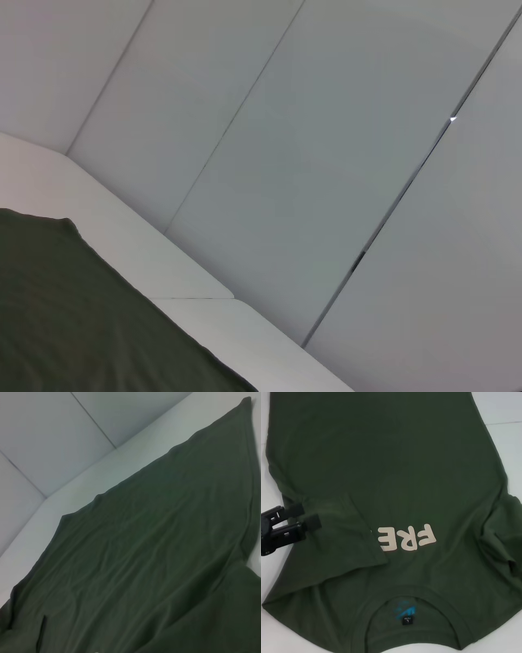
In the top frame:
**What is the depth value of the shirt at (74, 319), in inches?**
Roughly 20.3 in.

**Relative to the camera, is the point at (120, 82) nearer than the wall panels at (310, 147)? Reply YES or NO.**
NO.

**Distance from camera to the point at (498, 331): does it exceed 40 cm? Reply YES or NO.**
YES.

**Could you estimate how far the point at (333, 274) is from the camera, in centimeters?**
Close to 91.3 cm.

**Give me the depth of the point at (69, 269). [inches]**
24.3 in from the camera.

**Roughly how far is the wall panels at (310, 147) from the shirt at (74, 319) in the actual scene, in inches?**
Approximately 23.2 in.

